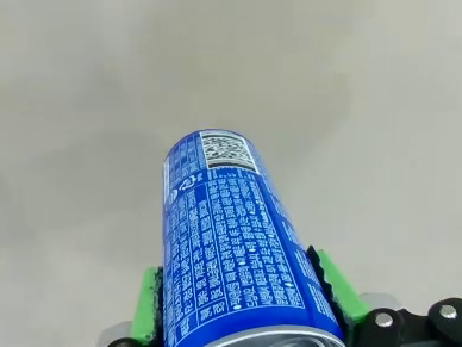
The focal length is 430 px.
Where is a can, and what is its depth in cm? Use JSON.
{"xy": [254, 342], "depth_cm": 10.1}
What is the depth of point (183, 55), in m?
0.241
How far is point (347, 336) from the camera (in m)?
0.111
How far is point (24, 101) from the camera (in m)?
0.244
